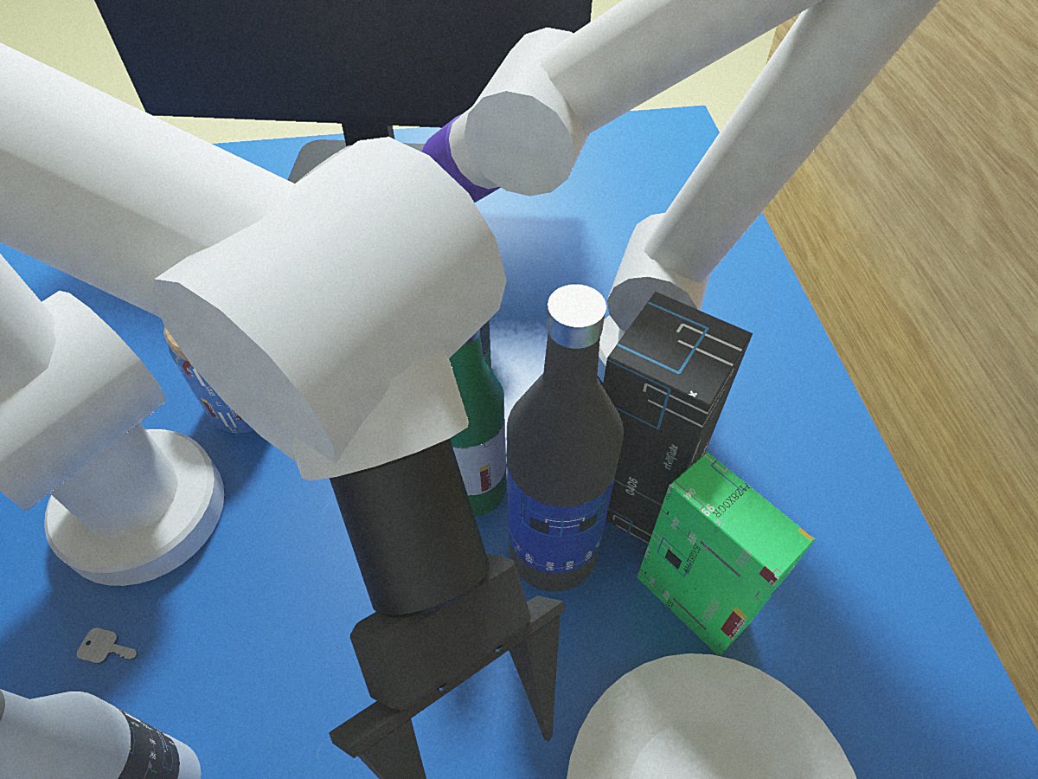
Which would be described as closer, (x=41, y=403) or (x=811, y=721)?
(x=41, y=403)

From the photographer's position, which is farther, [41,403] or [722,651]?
[722,651]

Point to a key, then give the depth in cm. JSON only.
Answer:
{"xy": [103, 647], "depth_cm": 55.5}

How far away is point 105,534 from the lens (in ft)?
1.883

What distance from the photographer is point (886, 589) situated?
0.588 metres

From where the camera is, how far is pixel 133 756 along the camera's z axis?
0.415m

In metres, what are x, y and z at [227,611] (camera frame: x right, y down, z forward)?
(-0.237, 0.180, 0.576)

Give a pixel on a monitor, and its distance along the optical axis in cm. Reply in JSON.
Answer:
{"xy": [324, 59], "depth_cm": 76.6}

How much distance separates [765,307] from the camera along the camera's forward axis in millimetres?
780

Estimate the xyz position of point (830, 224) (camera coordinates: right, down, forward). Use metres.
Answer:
(0.384, -0.203, 0.874)

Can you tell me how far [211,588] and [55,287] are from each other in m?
0.436

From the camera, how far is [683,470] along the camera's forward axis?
1.657 ft

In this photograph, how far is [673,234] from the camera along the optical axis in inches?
22.29

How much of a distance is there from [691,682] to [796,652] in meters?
0.094

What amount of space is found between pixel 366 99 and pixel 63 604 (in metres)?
0.584

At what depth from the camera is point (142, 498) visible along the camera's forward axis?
0.559m

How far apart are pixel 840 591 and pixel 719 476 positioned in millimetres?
208

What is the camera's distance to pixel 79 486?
51.4 centimetres

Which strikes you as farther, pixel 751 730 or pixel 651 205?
pixel 651 205
